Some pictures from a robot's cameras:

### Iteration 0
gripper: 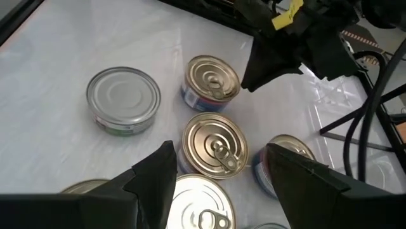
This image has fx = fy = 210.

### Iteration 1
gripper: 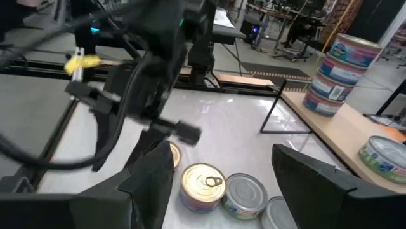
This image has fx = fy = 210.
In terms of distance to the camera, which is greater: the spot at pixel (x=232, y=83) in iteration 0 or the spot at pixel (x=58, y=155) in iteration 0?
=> spot at pixel (x=232, y=83) in iteration 0
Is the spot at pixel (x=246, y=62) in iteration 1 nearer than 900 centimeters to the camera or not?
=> yep
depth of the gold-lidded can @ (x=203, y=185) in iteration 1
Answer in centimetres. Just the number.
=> 37.4
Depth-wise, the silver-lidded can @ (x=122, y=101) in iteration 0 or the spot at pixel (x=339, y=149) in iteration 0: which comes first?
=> silver-lidded can @ (x=122, y=101) in iteration 0
